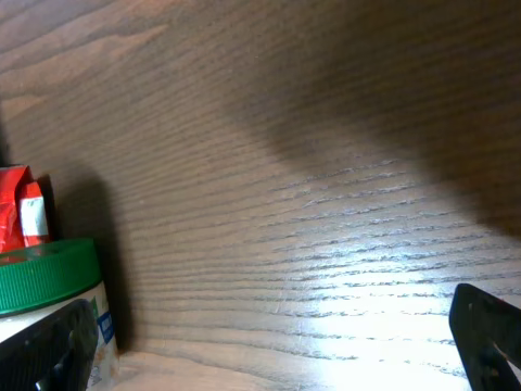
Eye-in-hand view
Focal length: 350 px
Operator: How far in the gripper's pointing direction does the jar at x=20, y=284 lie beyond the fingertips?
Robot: 6.1 cm
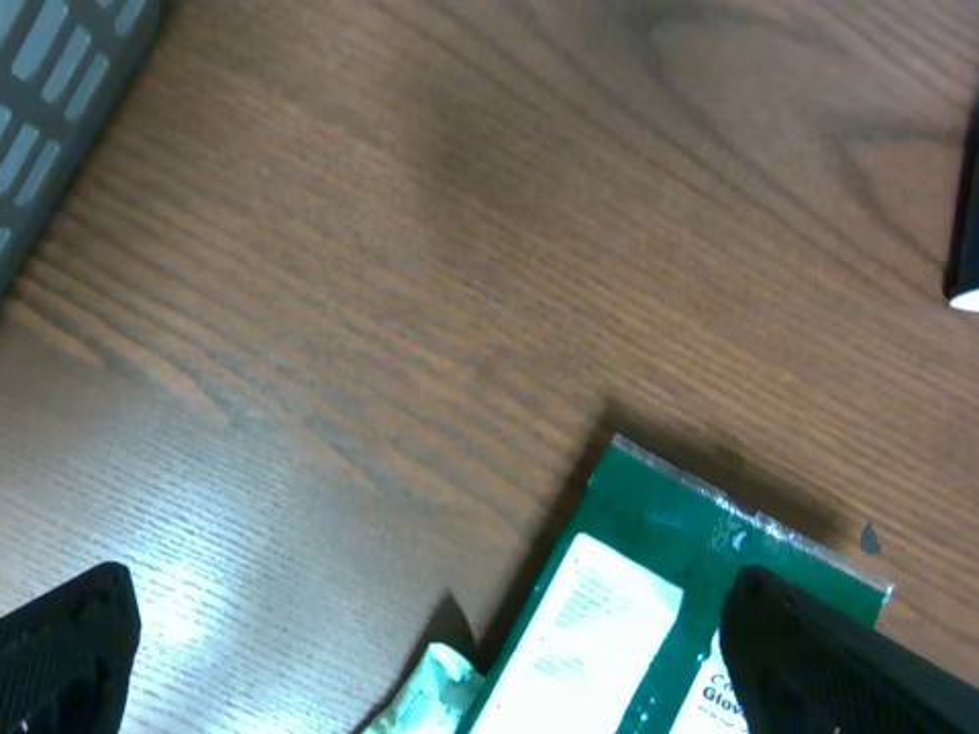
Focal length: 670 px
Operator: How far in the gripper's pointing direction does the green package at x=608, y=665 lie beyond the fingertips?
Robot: 12.1 cm
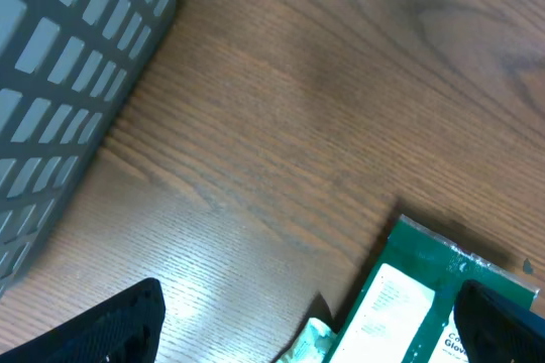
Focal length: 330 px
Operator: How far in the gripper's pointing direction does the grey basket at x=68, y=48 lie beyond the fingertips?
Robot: 10.9 cm
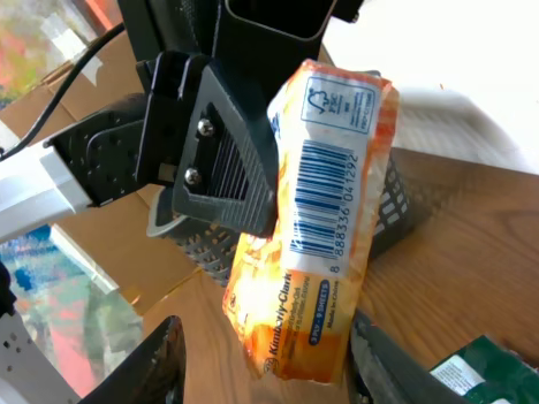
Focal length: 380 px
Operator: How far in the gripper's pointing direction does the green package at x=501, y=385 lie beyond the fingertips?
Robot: 18.0 cm
